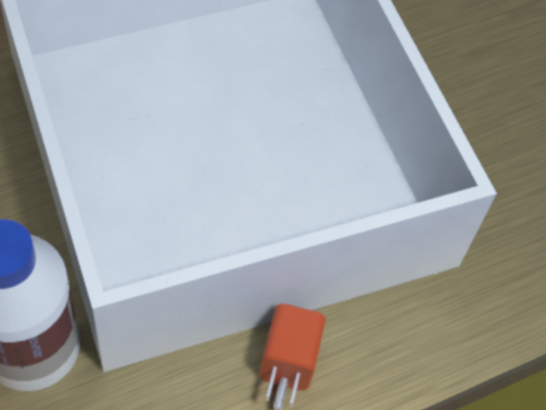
Taking depth into account, what's the distance between the spot at pixel [259, 312] and the plug seen at [291, 350]? I need it in meters. Reply in plain English.
Around 0.037 m.

Between the plug seen at [291, 350] and the bin seen at [234, 126], which is nearer the lens? Reply in plain English.
Pretty sure it's the plug.

Which lies at the greater depth: the spot at pixel [293, 210] or the bottle seen at [18, 306]? Reply in plain English.
The spot at pixel [293, 210] lies farther out.

What depth would a depth sensor at the camera report for the spot at pixel [188, 216]? I need it in meters. Reply in plain English.
I'd say 0.609 m.

Say the depth of the spot at pixel [259, 312]. I need it in meters. Reply in plain English.
Estimated at 0.564 m.

Can you measure the bin seen at [234, 126] to the spot at pixel [188, 216]? I need it in meters. Reply in plain English.
Estimated: 0.072 m.

